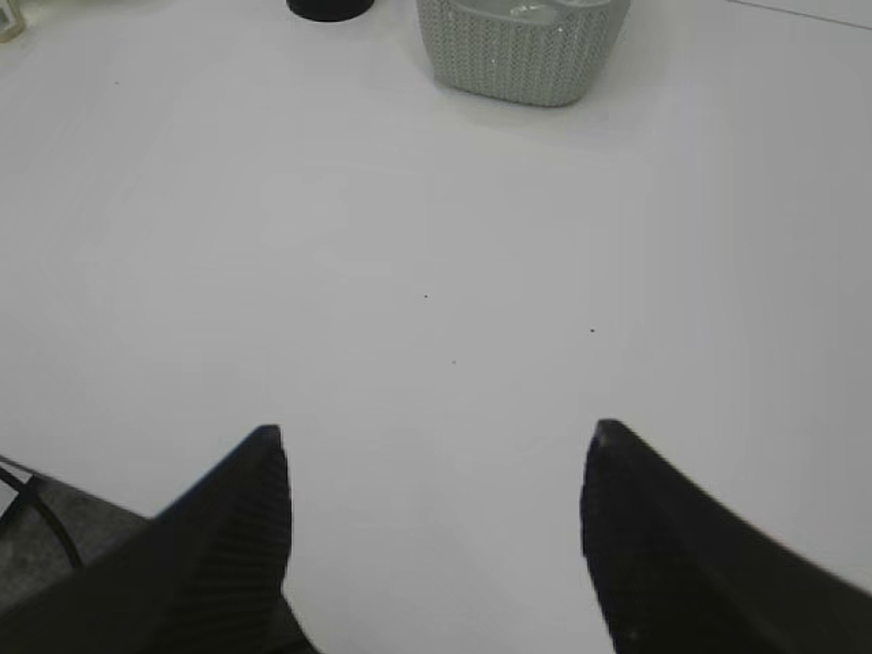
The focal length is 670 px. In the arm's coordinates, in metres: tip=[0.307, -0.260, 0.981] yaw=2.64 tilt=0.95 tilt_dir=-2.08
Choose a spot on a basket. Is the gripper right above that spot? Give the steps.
Basket: at (525, 56)
Spot straight below the gripper: (418, 593)
Offset right in the image ~ 0.074 m
Offset up in the image ~ 0.341 m
Image right, in the arm's axes = (cos(yaw), sin(yaw)) = (cos(2.64), sin(2.64)) = (-0.877, 0.481)
Image up, in the arm's axes = (-sin(yaw), cos(yaw)) = (-0.481, -0.877)
Move = offset right * image right + offset up * image up = 0.074 * (-0.877, 0.481) + 0.341 * (-0.481, -0.877) = (-0.229, -0.263) m
Goal = tip + move = (0.307, -0.260) + (-0.229, -0.263) = (0.078, -0.523) m
Distance to move = sqrt((-0.229)**2 + (-0.263)**2) = 0.349 m
Lined up (within 0.02 m)? 0.349 >= 0.02, so no
